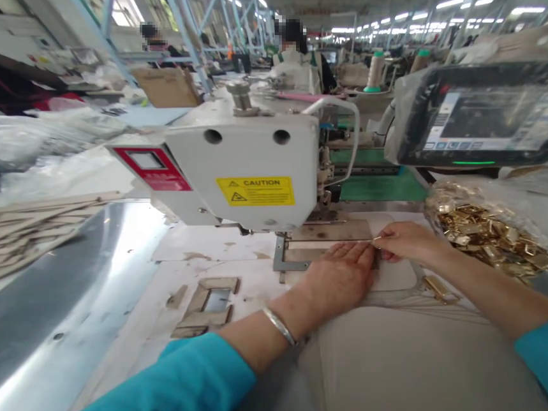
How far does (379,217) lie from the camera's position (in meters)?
0.371

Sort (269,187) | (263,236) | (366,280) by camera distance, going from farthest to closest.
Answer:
(263,236) > (366,280) > (269,187)

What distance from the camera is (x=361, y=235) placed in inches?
13.10

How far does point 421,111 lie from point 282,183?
0.674ft

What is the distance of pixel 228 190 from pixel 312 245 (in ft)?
0.675

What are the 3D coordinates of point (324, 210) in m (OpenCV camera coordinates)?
(0.101, 0.014, 0.395)

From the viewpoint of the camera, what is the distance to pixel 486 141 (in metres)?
0.226

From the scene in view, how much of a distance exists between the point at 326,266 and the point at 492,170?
2.196 feet

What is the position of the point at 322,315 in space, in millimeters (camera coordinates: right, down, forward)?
(51, 158, 202)

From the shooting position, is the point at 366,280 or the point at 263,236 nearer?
the point at 366,280

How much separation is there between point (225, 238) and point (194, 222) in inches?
5.44

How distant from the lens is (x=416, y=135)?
0.773 ft

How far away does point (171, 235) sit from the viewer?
400mm

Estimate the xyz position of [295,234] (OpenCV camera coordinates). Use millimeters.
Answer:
(40, 69, 353)

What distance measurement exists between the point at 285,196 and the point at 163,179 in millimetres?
106

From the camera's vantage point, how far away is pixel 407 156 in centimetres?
25.8

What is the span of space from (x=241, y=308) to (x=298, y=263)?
0.346 ft

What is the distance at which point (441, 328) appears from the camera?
0.189 meters

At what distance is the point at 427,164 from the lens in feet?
0.850

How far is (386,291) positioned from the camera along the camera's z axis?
25.0 centimetres

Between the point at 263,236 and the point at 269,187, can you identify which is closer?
the point at 269,187

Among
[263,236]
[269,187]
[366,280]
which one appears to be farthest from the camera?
[263,236]
